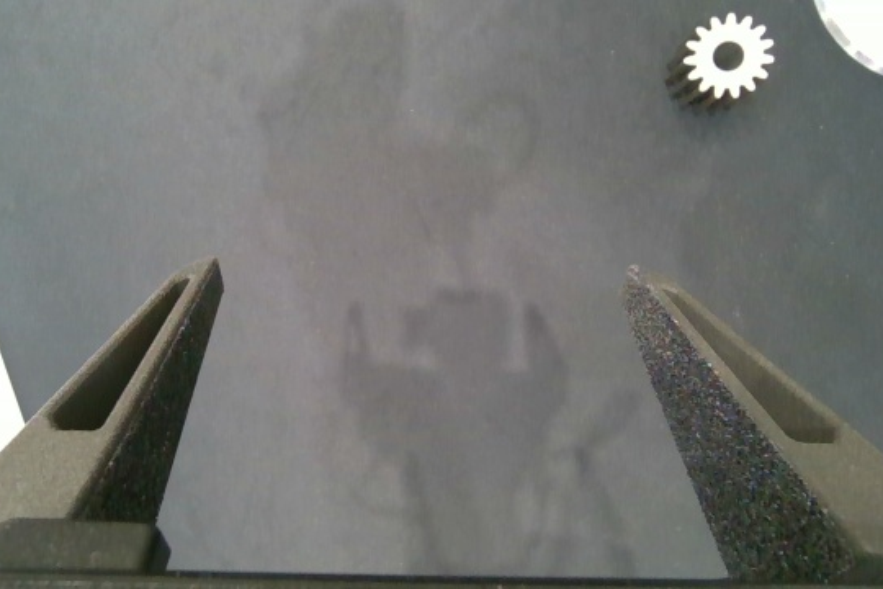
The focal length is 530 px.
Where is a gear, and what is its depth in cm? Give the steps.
Location: (717, 64)
Opposite edges: (690, 38), (752, 89)
Apparent span = sqrt((752 - 690)^2 + (89 - 38)^2) = 80 px
Real span: about 4.0 cm
Depth = focal length * real span / apparent span = 530 * 4.0 / 80 = 26.5 cm
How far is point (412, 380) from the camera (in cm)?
31.8
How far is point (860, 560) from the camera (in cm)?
6.4
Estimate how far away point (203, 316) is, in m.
0.11
